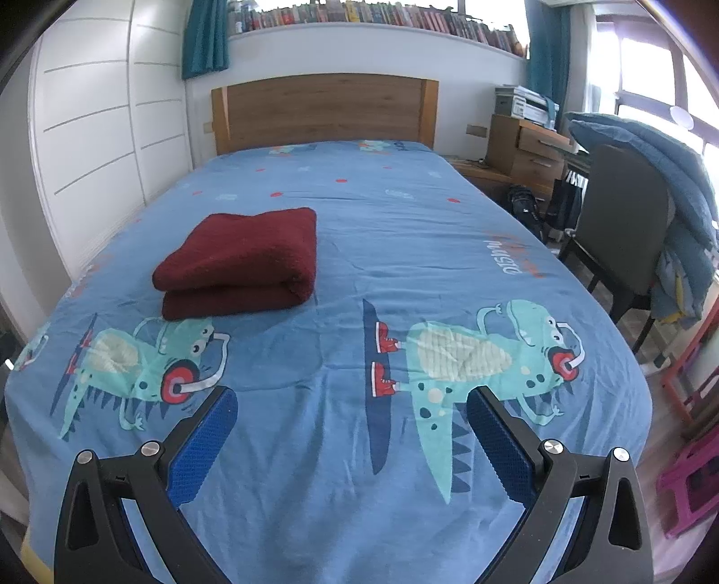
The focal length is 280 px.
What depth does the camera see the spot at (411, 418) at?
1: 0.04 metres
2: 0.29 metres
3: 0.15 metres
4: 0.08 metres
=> 2
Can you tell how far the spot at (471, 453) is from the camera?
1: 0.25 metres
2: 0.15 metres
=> 1
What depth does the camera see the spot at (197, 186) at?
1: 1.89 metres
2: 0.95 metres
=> 2
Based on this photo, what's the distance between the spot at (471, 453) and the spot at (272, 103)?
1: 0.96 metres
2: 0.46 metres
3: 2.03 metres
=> 3
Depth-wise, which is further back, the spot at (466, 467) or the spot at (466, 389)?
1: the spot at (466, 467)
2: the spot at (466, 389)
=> 2
